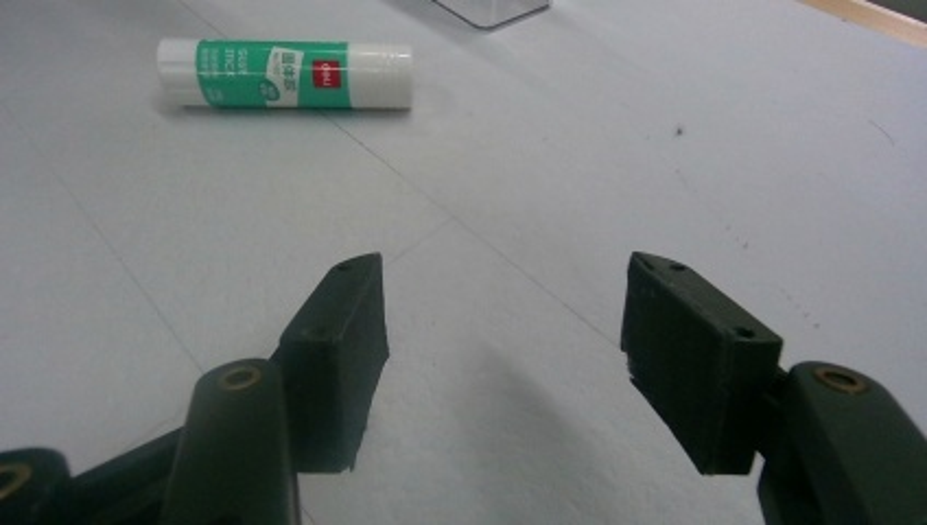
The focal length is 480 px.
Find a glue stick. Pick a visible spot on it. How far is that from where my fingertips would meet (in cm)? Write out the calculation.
Where the fingertips would meet: at (500, 289), depth ~ 11.2 cm
Glue stick: at (224, 73), depth ~ 18.0 cm
Ahead = object depth - fingertip depth = 18.0 - 11.2 = 6.8 cm
Right of the fingertips ~ -10.0 cm
Down from the fingertips ~ -7.9 cm
Total distance = sqrt(ahead**2 + right**2 + down**2) = sqrt(6.8**2 + (-10.0)**2 + (-7.9)**2) = 14.4 cm
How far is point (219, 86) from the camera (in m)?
0.183
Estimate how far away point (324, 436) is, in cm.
7.3
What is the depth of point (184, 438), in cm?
5.6
